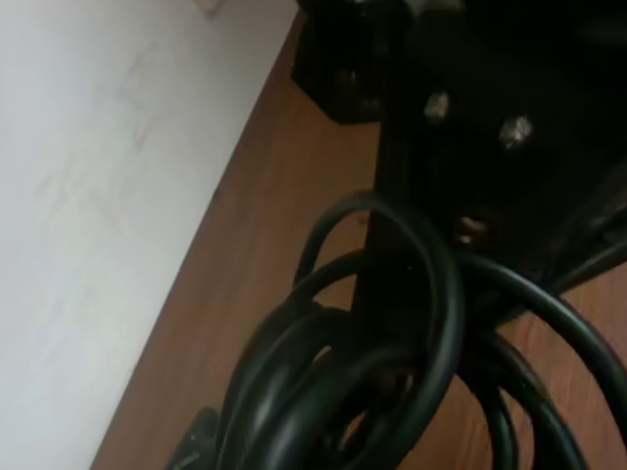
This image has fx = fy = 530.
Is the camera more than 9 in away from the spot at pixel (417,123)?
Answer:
no
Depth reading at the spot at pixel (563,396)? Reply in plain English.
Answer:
Maybe 14.3 in.
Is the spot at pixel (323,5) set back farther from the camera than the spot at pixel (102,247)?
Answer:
no
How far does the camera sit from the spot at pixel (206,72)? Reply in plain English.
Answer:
I'd say 28.1 in.
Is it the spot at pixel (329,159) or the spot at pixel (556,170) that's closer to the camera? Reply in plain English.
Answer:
The spot at pixel (556,170) is in front.
